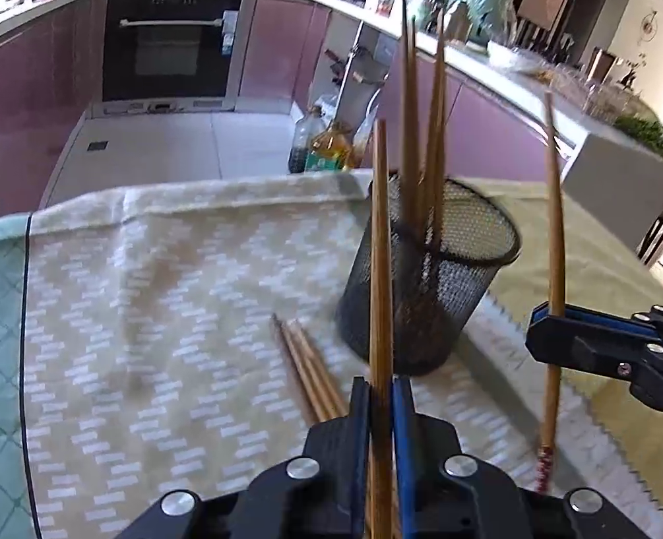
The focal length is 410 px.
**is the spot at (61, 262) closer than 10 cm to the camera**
No

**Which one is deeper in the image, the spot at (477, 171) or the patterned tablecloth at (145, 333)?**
The spot at (477, 171)

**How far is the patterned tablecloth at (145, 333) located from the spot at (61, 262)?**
Approximately 9.0 cm

